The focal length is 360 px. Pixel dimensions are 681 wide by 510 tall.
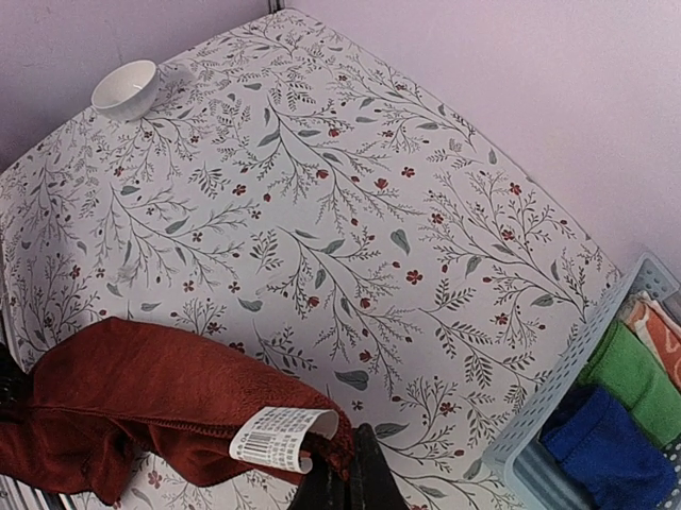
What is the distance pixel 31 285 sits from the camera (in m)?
0.376

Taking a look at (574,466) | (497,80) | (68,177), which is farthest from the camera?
(68,177)

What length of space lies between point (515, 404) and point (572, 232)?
9.30 inches

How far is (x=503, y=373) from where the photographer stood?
1.097 ft

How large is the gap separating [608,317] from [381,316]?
230 mm

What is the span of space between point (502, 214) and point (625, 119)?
0.191m

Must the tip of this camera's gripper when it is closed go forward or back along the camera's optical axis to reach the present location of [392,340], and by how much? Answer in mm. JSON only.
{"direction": "forward", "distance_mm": 259}

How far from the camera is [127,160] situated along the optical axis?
0.465m

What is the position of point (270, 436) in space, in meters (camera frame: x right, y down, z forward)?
(-0.016, 0.042, 0.074)

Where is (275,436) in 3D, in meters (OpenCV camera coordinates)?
(-0.015, 0.041, 0.074)

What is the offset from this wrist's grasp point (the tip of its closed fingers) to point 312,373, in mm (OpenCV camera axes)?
(-30, 65, 245)

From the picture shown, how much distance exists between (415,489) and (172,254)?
0.364 meters

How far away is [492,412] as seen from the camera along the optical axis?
1.040 ft

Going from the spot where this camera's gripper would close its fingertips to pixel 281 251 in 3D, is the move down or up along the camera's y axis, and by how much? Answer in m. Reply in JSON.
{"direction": "up", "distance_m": 0.054}

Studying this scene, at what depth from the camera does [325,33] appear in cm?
59.9

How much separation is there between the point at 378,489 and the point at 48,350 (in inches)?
18.54

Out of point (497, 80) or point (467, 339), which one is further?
point (497, 80)

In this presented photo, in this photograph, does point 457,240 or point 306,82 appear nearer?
point 457,240

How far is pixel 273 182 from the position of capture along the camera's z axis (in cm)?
43.9

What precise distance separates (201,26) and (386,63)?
41.3 cm

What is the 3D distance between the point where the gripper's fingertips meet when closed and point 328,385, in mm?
252

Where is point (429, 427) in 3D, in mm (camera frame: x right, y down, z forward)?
(83, 167, 314)

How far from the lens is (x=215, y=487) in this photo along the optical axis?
0.286 metres

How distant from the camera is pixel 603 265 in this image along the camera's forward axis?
1.267 feet

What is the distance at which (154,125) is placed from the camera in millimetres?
495

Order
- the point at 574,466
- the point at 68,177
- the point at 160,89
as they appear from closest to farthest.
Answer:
the point at 574,466, the point at 68,177, the point at 160,89

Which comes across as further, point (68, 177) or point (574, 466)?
point (68, 177)
